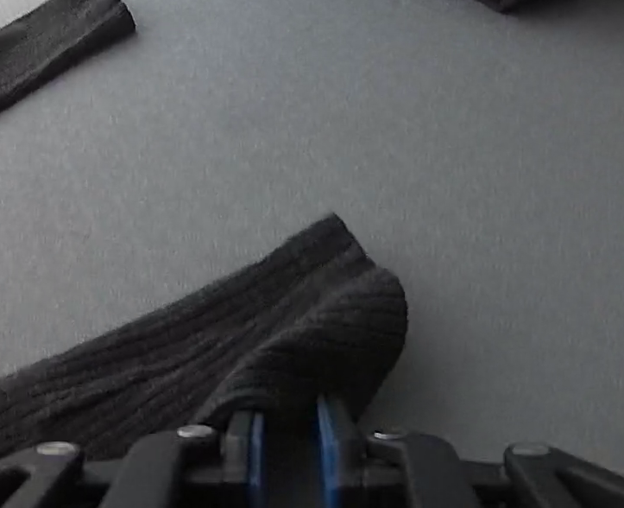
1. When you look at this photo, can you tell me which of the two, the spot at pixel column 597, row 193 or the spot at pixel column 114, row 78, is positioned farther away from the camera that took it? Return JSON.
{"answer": "spot at pixel column 114, row 78"}
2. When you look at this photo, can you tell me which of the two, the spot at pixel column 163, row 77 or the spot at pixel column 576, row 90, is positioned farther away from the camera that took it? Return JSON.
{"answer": "spot at pixel column 163, row 77"}
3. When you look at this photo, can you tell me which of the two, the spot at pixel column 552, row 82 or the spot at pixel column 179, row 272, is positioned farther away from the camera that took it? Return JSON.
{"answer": "spot at pixel column 552, row 82"}
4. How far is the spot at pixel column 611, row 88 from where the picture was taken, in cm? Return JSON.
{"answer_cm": 27.1}
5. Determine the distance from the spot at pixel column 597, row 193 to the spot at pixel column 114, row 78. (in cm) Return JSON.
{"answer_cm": 25.3}
